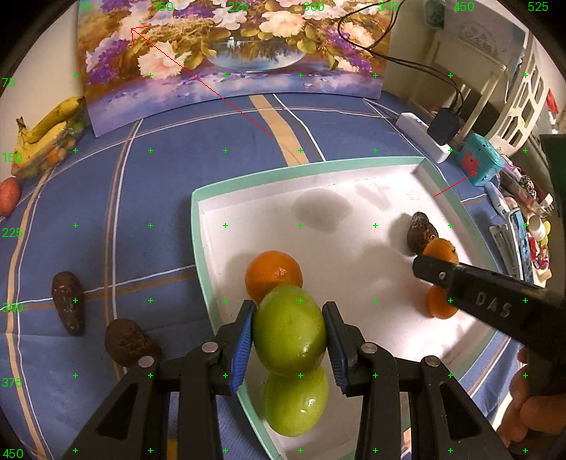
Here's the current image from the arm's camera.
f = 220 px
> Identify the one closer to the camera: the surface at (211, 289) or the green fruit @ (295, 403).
green fruit @ (295, 403)
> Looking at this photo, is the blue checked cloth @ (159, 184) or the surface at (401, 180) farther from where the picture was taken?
surface at (401, 180)
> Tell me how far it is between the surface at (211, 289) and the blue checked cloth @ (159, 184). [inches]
5.5
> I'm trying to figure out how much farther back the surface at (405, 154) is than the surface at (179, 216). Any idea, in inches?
3.8
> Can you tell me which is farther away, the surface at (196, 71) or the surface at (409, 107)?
surface at (409, 107)
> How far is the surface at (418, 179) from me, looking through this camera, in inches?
9.9
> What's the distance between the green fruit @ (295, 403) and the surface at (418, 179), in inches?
11.7
